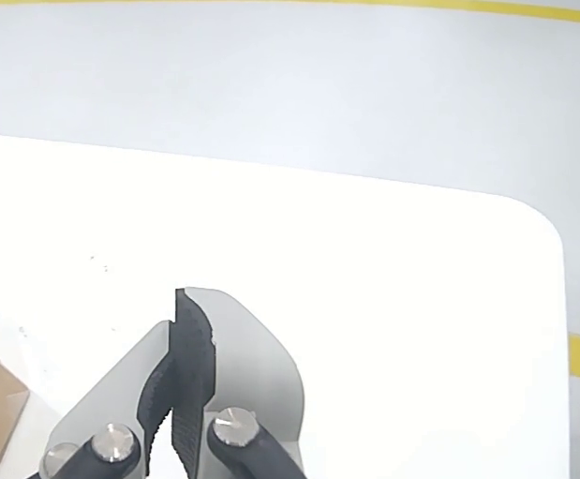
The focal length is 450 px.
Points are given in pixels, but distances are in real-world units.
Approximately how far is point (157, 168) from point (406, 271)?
26.2 centimetres

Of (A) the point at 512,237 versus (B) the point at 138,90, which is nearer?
(A) the point at 512,237

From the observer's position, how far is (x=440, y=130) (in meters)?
1.49

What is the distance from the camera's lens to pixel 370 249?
1.317 ft

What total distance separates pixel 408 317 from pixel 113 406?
0.989 feet

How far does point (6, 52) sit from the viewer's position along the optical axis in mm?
1891

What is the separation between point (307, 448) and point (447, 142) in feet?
4.26

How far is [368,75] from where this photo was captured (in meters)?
1.69

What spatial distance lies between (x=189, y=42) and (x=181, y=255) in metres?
1.69

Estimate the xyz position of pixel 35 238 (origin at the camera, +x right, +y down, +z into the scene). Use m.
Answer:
(-0.249, -0.006, 0.408)

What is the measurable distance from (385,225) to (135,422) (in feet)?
1.17

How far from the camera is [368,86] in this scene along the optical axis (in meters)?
1.64

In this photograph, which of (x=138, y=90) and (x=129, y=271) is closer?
(x=129, y=271)

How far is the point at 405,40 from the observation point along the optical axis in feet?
6.01

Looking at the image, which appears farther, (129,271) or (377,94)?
(377,94)

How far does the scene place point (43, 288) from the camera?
1.214ft

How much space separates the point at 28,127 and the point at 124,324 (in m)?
1.50

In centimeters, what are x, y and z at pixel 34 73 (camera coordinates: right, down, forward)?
(-103.1, -69.1, 176.7)

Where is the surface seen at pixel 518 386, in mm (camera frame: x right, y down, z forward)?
(153, 99, 325)

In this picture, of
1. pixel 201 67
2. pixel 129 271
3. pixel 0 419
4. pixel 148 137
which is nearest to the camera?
pixel 0 419

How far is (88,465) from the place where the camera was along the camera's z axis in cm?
7.0

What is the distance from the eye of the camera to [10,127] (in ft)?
5.03

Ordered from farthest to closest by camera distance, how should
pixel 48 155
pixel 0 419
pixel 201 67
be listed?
1. pixel 201 67
2. pixel 48 155
3. pixel 0 419
